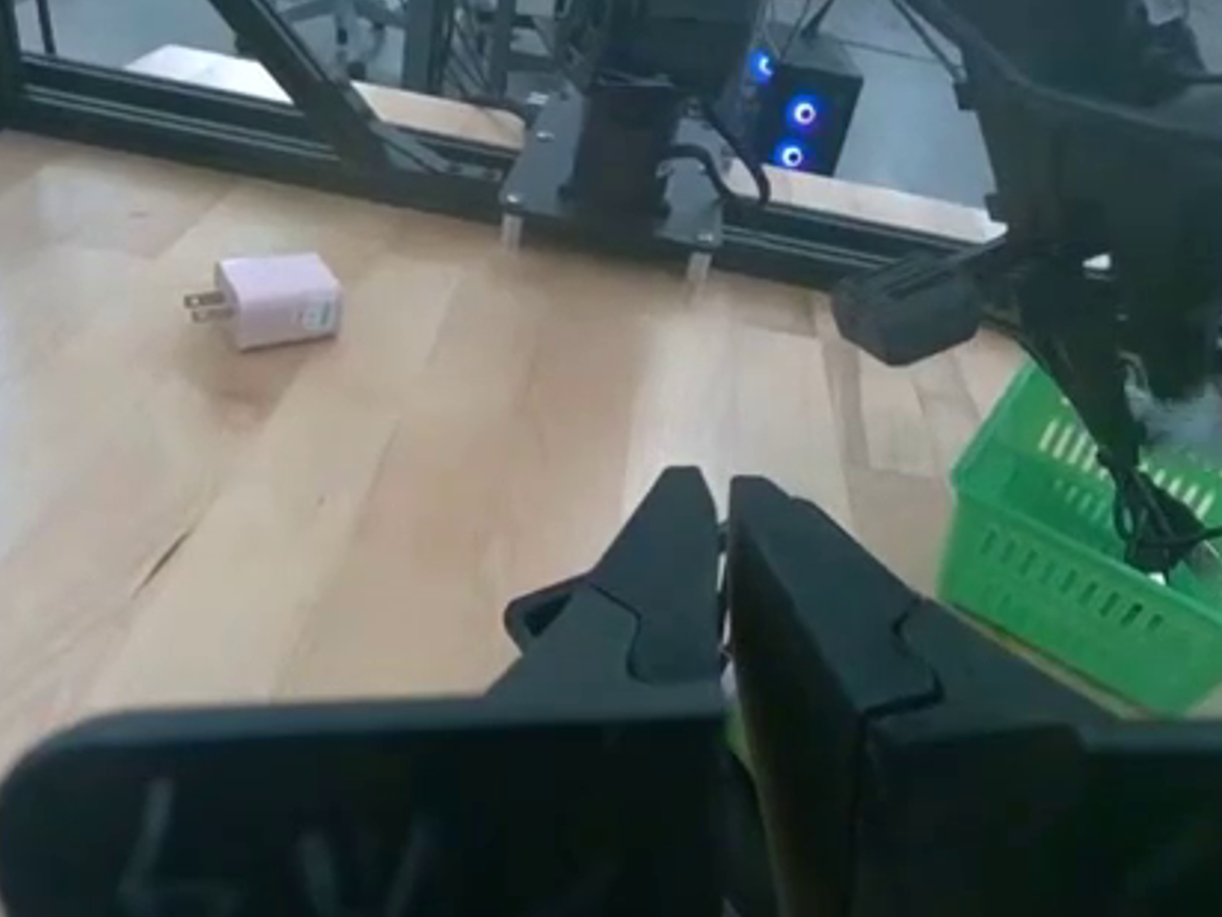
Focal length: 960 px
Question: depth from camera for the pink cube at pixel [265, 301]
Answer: Approximately 15.9 inches.

